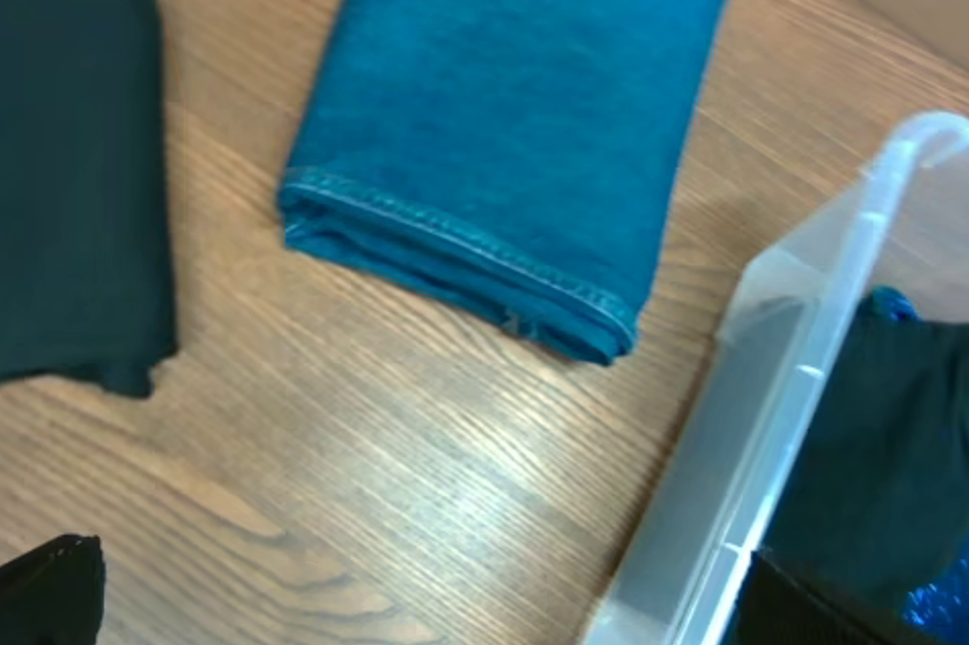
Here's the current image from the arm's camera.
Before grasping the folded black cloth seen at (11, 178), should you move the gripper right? Nope
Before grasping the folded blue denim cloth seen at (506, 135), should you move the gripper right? Yep
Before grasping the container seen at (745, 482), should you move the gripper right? Yep
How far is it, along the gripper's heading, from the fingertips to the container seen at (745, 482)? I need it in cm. 13.7
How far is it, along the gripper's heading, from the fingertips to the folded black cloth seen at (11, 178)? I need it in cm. 26.2
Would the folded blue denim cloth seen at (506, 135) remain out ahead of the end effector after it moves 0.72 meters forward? Nope
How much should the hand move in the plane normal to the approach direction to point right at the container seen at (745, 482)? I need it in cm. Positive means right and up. (12.8, -9.1)
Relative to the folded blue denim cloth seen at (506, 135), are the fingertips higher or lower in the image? Lower
